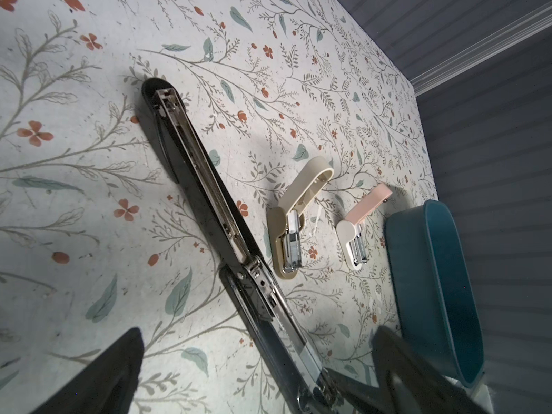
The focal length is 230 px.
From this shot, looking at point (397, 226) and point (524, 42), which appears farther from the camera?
point (524, 42)

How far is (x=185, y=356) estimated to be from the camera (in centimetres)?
15.7

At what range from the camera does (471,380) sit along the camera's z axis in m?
0.34

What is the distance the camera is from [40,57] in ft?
0.43

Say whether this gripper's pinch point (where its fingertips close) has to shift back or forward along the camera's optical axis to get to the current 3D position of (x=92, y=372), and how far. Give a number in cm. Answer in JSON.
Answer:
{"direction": "back", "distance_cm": 2.8}

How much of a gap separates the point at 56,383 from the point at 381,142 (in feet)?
1.75

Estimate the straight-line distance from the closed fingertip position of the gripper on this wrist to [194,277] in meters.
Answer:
0.09

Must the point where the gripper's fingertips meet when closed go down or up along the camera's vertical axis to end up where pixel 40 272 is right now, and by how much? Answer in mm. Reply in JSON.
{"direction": "up", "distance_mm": 18}

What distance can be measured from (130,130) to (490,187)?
2.689 feet

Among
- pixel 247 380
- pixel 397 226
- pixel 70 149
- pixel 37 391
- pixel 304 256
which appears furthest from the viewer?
pixel 397 226

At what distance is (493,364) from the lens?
0.61 metres

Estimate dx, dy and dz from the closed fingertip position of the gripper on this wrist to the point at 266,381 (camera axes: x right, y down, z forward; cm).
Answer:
(0.0, 8.6, 10.3)

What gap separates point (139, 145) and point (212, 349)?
0.15 m

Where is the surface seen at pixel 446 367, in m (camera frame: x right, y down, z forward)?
(0.222, 0.197, 0.324)

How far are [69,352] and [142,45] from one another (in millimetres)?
206

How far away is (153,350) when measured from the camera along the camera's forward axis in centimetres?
14.4

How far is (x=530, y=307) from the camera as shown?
57.8 centimetres

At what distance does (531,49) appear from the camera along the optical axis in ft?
2.06

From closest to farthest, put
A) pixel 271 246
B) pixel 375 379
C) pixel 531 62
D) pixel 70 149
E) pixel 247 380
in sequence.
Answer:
1. pixel 70 149
2. pixel 247 380
3. pixel 271 246
4. pixel 375 379
5. pixel 531 62

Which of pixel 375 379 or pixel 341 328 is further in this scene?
pixel 375 379

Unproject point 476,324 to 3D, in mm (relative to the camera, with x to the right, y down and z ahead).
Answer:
(339, 187, 425)

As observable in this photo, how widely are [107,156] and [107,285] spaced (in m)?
0.08

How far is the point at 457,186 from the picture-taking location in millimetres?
698

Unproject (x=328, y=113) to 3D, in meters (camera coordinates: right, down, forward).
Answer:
(0.078, -0.133, 0.361)

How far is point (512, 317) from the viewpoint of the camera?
595mm

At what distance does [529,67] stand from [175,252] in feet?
2.98
